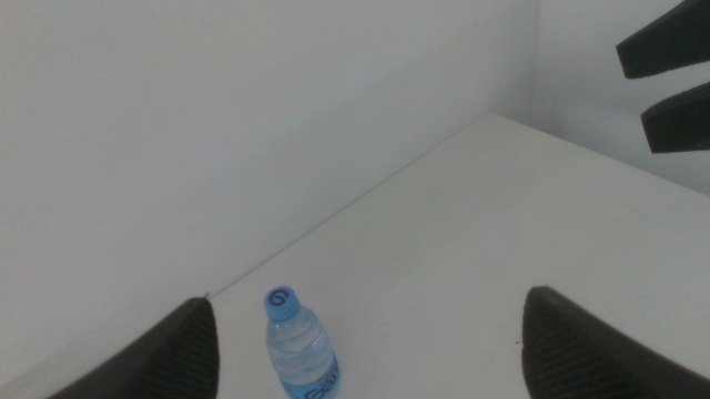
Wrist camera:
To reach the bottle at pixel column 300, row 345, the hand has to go left.
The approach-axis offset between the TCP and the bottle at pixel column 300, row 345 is 0.302 m.
